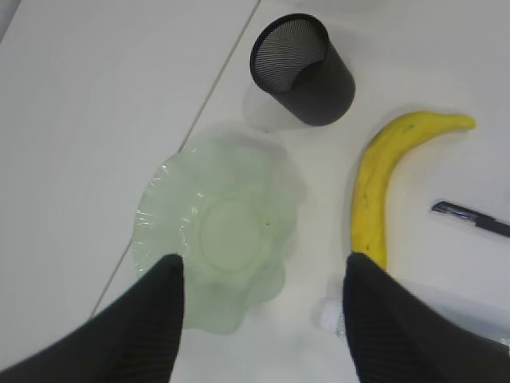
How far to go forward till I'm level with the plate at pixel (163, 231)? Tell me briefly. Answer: That'd be 13.7 in.
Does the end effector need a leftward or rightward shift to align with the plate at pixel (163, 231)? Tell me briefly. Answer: Left, no doubt.
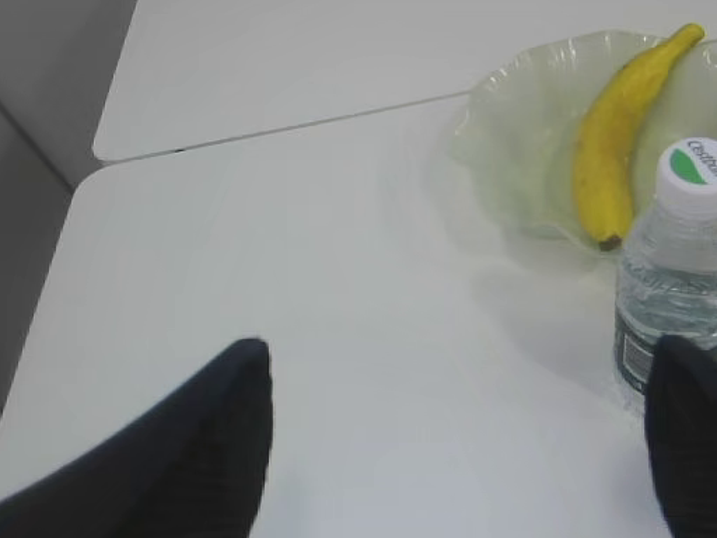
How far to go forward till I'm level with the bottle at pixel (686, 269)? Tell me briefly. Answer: That'd be 6.7 in.
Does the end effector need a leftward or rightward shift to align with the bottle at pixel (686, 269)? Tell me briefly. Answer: Right, no doubt.
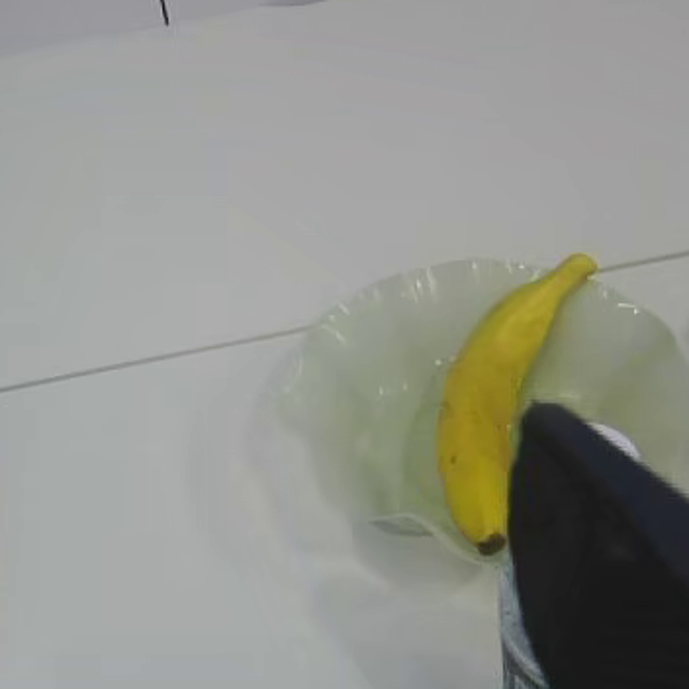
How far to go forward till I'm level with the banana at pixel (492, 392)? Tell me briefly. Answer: That'd be 14.3 in.
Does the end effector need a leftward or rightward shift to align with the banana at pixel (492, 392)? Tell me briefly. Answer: Right, no doubt.
